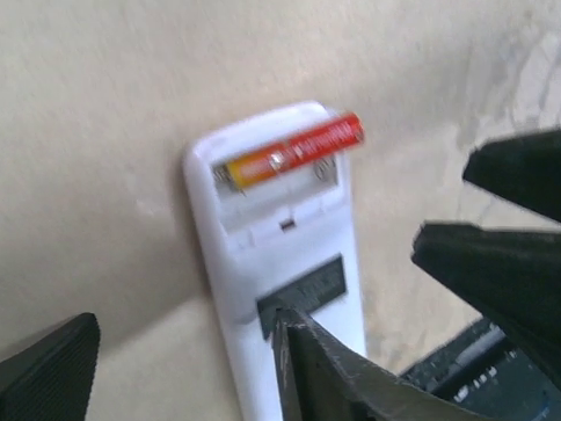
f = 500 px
Operator: Could you work out how far sideways the hand must move to line up with the reddish-orange battery? Use centimetres. Digits only. Count right as positive.
Robot: 3.7
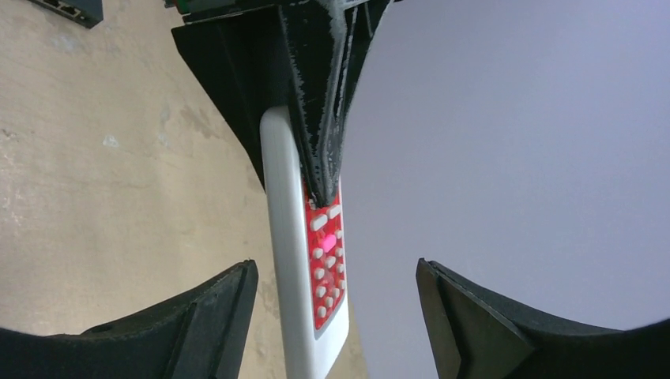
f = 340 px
Operator: Could you work out how far sideways the hand must move to line up with the remote control? Use centimetres. Digits only. Positive means right.
Robot: -1.4
